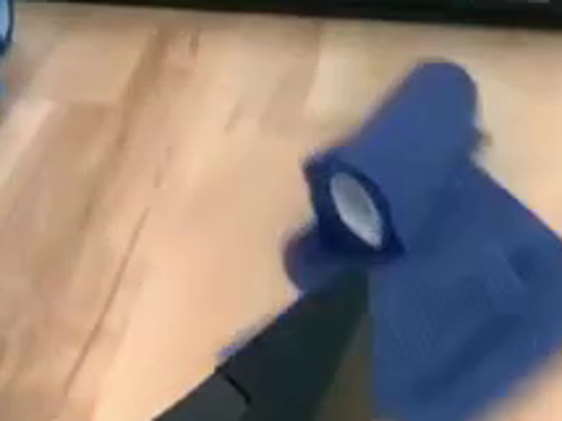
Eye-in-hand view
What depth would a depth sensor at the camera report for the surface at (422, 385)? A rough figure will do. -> 26 cm
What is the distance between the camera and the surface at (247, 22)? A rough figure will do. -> 45 cm
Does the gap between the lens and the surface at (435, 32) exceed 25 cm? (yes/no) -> yes
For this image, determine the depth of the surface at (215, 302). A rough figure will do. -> 30 cm
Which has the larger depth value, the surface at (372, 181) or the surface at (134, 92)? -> the surface at (134, 92)
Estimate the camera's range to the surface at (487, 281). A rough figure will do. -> 29 cm
